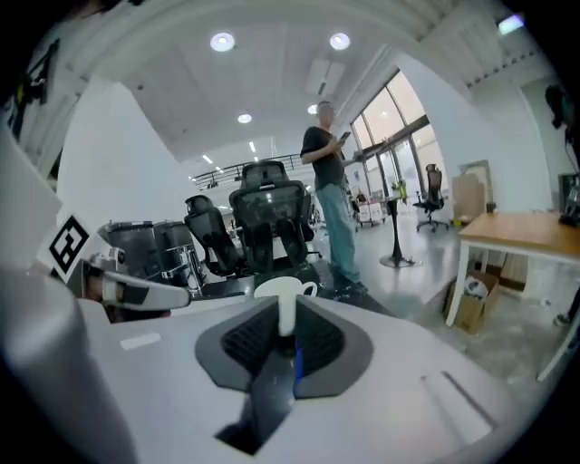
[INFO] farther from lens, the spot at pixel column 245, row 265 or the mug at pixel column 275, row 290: the spot at pixel column 245, row 265
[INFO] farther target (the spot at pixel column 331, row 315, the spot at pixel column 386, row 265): the spot at pixel column 386, row 265
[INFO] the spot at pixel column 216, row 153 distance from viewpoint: 4.61m
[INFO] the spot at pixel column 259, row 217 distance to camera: 0.93m
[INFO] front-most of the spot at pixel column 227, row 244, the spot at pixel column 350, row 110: the spot at pixel column 227, row 244
